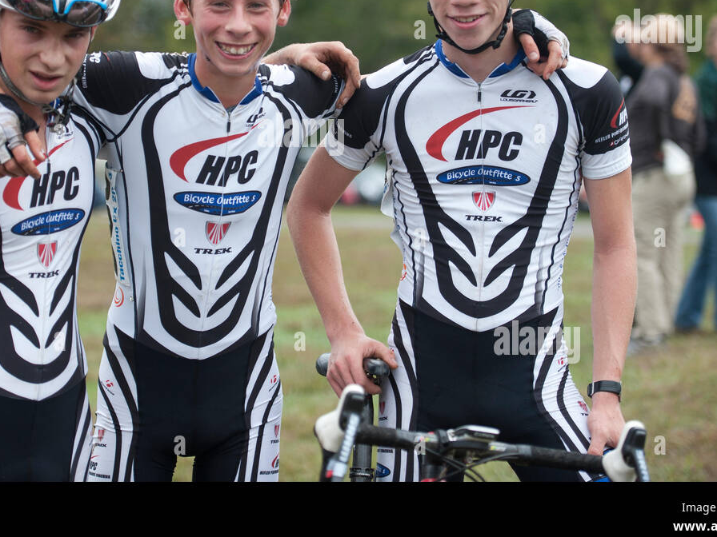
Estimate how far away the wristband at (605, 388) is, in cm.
328.3
